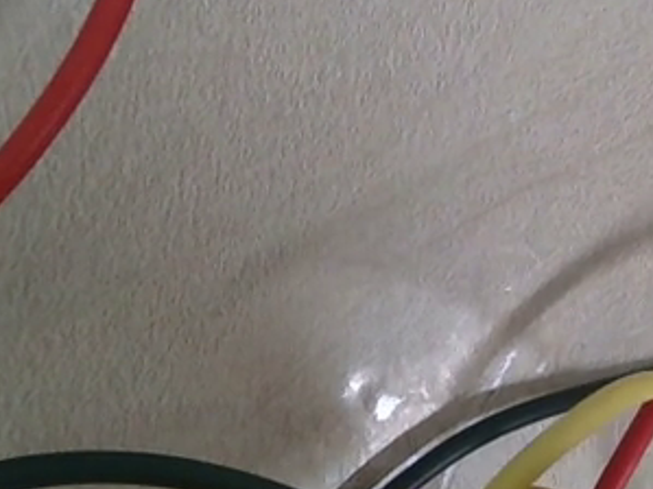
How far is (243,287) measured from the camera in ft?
0.348

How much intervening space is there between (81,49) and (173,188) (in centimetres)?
1.8

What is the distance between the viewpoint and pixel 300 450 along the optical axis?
111 millimetres

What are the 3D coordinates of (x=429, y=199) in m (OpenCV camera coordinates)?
(0.014, -0.006, 0.112)

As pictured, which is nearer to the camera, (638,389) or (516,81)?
(638,389)

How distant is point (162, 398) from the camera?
10.5 centimetres

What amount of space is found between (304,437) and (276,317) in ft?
0.054

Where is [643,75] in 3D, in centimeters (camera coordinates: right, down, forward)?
(4.6, -2.5, 12.0)

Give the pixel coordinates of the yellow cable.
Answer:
[638,396]

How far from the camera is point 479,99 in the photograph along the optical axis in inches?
4.41

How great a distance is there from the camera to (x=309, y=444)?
0.112 metres

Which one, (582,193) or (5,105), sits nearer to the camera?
(5,105)

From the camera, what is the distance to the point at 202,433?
0.107 metres

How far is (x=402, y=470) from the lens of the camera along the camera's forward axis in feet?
0.380

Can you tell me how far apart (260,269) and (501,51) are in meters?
0.043

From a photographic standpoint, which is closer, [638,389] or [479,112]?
[638,389]

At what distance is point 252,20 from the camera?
10.2cm

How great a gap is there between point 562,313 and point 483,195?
0.022 metres
